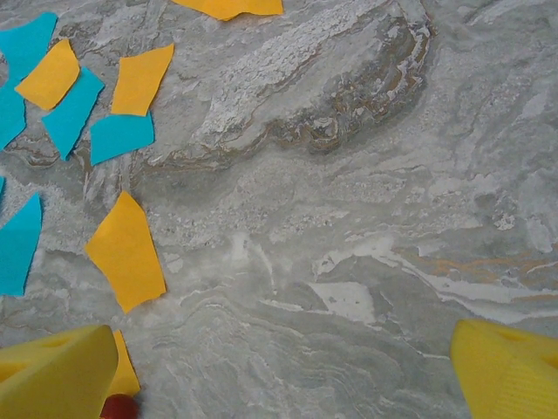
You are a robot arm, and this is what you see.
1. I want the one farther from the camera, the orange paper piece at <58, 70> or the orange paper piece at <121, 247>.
orange paper piece at <58, 70>
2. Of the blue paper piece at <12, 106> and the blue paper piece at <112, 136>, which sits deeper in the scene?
blue paper piece at <12, 106>
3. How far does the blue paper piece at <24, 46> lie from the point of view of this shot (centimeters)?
32.3
